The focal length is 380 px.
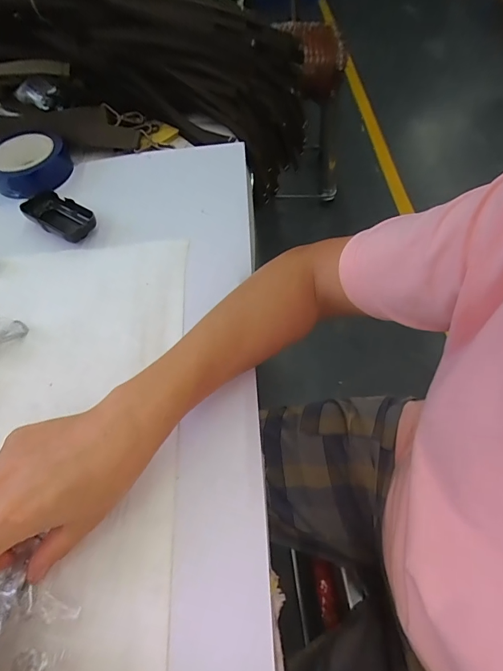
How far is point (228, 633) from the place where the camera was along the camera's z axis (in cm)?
28.0

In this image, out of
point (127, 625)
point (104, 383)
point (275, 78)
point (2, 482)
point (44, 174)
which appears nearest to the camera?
point (2, 482)

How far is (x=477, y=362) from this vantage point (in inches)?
9.94

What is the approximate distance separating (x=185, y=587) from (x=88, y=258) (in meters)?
0.38

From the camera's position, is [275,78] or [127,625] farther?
[275,78]

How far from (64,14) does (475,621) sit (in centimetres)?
85.7

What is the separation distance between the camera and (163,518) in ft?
1.04

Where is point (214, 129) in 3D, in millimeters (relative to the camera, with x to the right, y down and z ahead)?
(-60, -338, 627)

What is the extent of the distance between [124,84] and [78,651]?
0.71m

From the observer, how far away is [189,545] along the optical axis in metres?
0.31

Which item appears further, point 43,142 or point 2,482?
point 43,142

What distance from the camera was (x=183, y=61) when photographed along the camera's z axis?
600 millimetres

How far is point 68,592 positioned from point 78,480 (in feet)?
0.33

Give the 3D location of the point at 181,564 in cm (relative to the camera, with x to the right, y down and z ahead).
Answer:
(-5.5, 18.1, 30.3)

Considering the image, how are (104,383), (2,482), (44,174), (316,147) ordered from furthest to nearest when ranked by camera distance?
(316,147) > (44,174) > (104,383) > (2,482)

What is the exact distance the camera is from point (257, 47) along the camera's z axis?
63.3cm

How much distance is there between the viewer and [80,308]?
439 mm

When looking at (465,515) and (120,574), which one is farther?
(120,574)

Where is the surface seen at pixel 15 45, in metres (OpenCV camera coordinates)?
(-0.365, -0.447, 0.590)

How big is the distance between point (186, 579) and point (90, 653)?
8.0 centimetres

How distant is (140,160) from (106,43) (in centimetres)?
19.3

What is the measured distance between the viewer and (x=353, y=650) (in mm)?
453

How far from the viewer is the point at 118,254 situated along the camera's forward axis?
1.581ft
